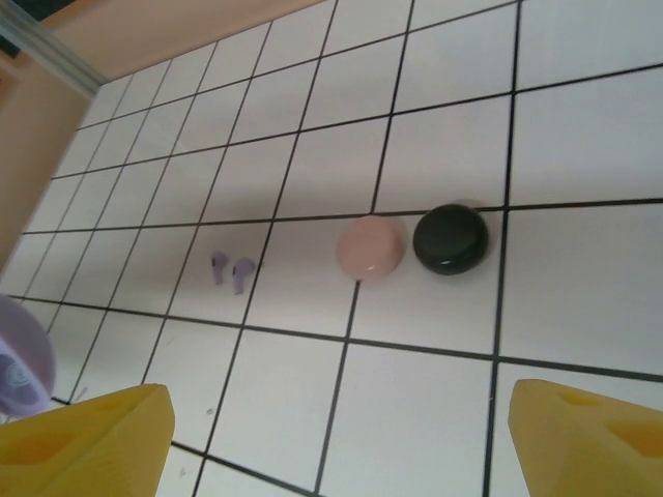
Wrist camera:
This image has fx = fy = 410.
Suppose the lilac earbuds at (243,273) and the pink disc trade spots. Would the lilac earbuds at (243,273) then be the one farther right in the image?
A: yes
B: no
A: yes
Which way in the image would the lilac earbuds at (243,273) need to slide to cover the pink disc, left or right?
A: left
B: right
B: right
